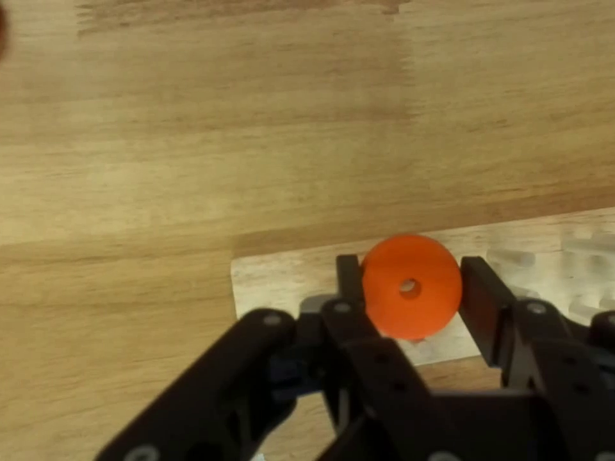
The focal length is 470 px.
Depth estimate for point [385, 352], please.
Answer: About 3.9 in.
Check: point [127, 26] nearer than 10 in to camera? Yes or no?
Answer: Yes.
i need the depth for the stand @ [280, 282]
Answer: About 7.2 in.
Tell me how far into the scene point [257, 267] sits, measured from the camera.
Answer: About 7.2 in.
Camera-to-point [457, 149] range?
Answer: About 7.9 in.
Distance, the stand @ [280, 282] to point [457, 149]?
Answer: About 3.7 in.
